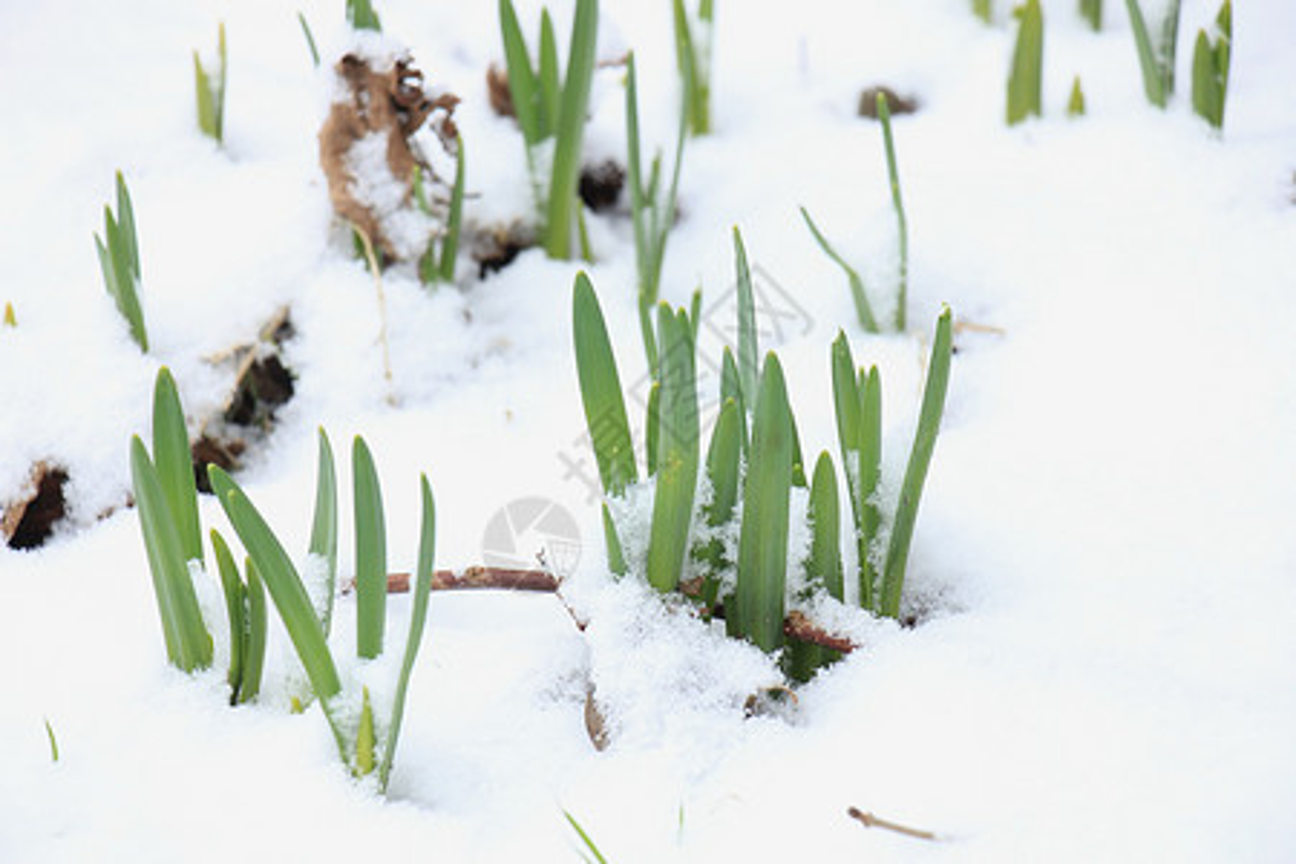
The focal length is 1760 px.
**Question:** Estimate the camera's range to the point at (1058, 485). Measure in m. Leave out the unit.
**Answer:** 0.601

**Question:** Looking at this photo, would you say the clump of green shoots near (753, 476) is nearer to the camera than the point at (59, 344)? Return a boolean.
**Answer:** true

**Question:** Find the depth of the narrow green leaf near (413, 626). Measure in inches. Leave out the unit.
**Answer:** 19.3

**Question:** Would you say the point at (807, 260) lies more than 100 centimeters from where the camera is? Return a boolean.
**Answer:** false

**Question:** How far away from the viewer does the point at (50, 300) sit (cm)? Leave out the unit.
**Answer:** 69.0

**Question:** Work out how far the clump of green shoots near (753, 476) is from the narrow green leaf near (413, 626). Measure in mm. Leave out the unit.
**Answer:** 107

